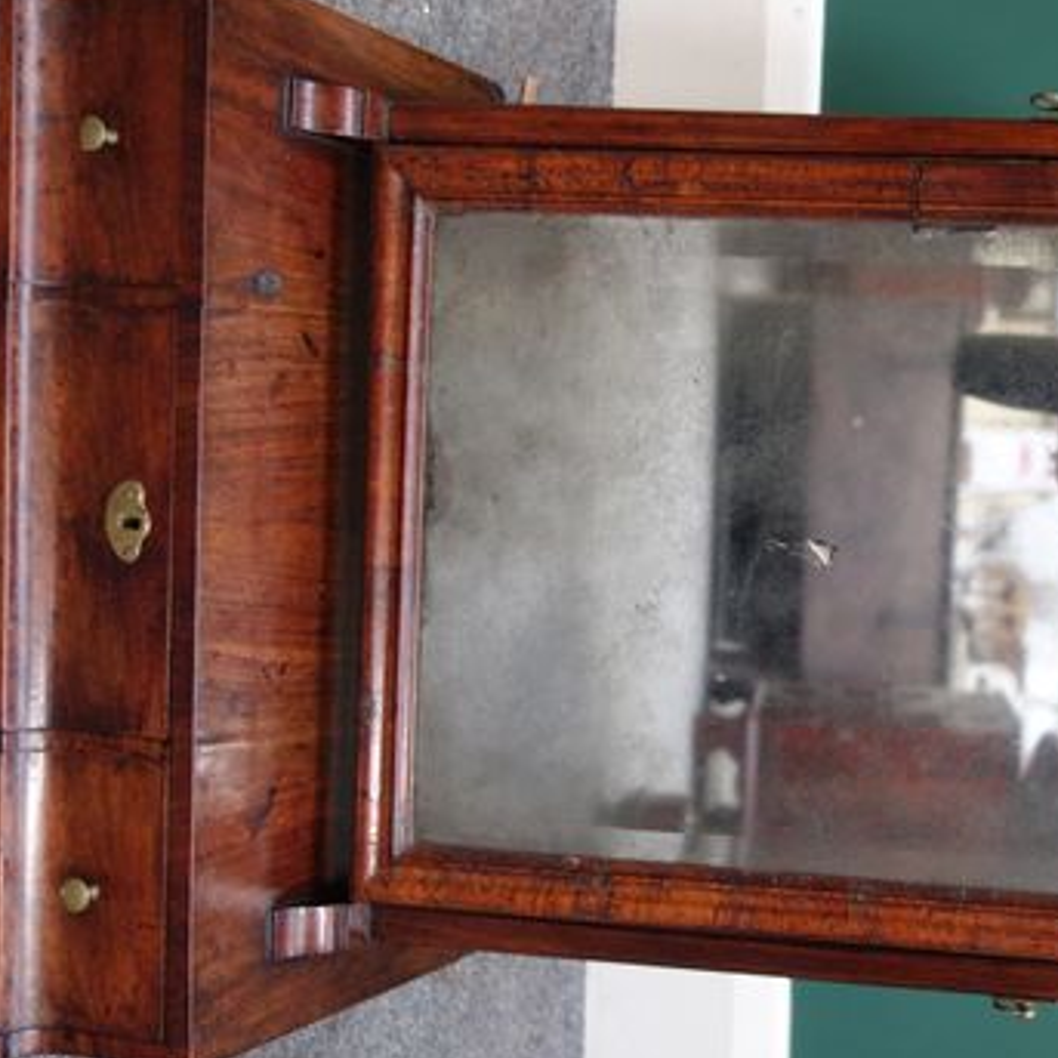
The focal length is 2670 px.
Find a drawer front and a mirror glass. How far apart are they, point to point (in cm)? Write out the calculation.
Drawer front: pixel (94, 513), depth: about 103.0 cm
Mirror glass: pixel (967, 556), depth: about 106.3 cm
Offset in the image plane: about 33.9 cm
Depth offset = 106.3 - 103.0 = 3.3 cm
Straight-line distance = sqrt(offset in the image plane^2 + depth offset^2) = sqrt(33.9^2 + 3.3^2) = 34.1 cm
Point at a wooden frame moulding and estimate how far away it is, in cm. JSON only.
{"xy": [929, 914], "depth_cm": 104.6}
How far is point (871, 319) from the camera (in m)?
1.06
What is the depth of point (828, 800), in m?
1.07
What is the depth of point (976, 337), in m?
1.06
